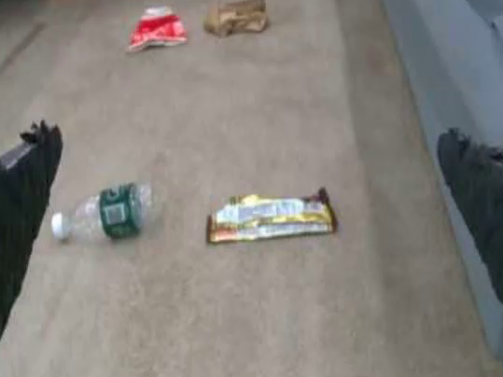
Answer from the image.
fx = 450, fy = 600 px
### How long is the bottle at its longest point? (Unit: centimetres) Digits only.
17.8

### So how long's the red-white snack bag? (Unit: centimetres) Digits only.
13.9

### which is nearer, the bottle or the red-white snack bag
bottle

